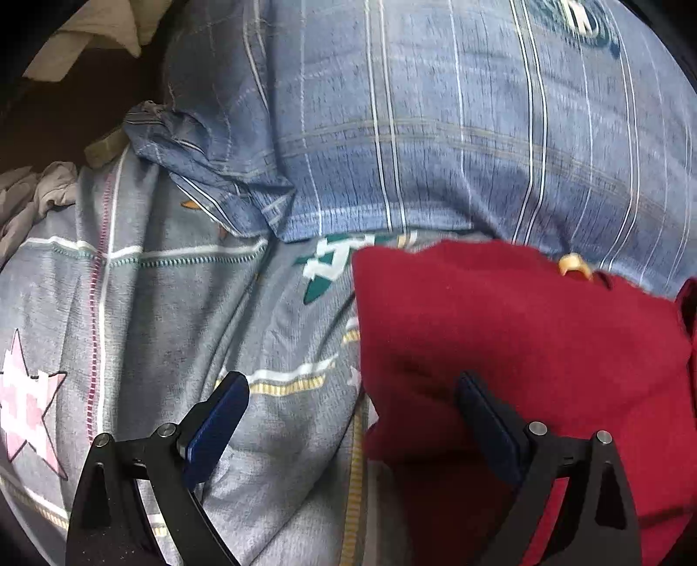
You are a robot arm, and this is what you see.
Query: Tell me how far into the scene pixel <138, 333> sits, measured from the camera.
Result: 14.5 cm.
Query: Tell me how far into the scene pixel <558, 220> sits, measured from the camera.
Result: 20.8 cm.
Query: Tell me how far into the scene pixel <537, 234> sits, measured from the camera.
Result: 22.9 cm.
Query: Tell me how far into the scene pixel <313, 465> sits, measured from the camera.
Result: 11.9 cm.
Query: Tell me how far into the scene pixel <277, 151> sits, measured from the camera.
Result: 23.7 cm.
Query: Tell me how far into the scene pixel <141, 222> sits, measured from the camera.
Result: 16.6 cm.
Query: Please give distance of pixel <537, 234> from pixel <138, 333>.
Result: 36.7 cm.
Query: What's the depth of pixel <132, 301> in this frame?
Result: 14.5 cm.
